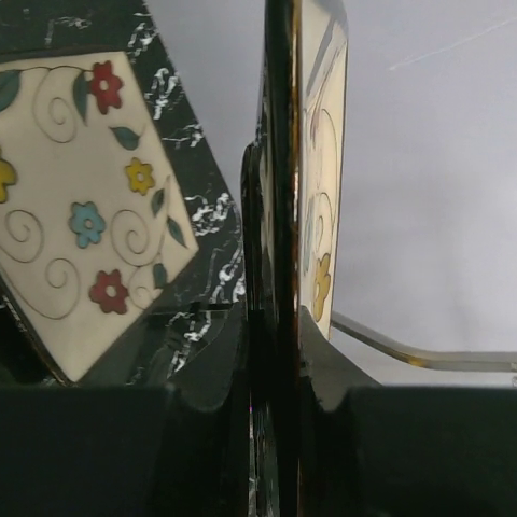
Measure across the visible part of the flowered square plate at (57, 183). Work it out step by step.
Real size ≈ 20.9 cm
Opposite edges: (7, 60), (119, 338)
Size in pixels = √((119 − 7)² + (338 − 60)²) = 300 px
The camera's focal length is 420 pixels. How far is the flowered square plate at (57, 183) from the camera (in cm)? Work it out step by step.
Distance = focal length × real size ÷ size in pixels = 420 × 20.9 ÷ 300 = 29.3 cm
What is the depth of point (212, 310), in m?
0.49
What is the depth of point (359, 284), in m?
0.63
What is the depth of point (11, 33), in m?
0.29
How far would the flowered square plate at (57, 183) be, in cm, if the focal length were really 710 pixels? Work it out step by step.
Distance = focal length × real size ÷ size in pixels = 710 × 20.9 ÷ 300 = 49.5 cm
